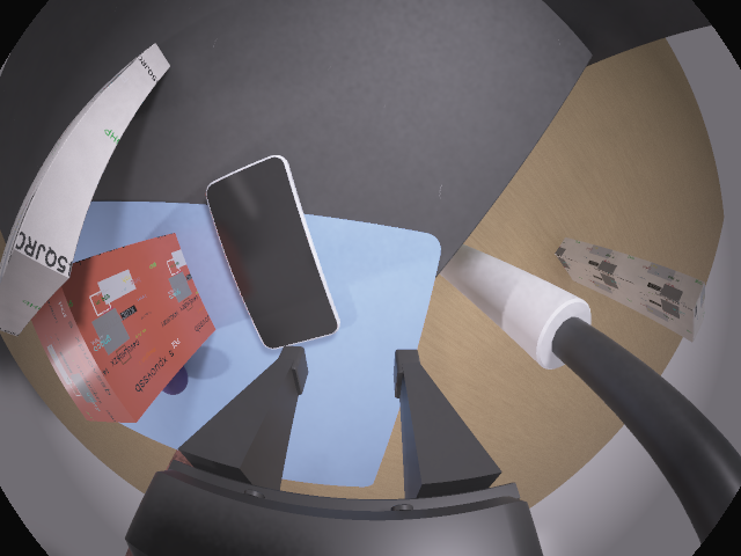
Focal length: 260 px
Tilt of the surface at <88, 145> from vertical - 0°
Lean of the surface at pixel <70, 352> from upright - 90°
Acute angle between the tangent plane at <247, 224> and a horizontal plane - 0°
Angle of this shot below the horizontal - 73°
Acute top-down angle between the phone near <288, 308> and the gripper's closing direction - 74°
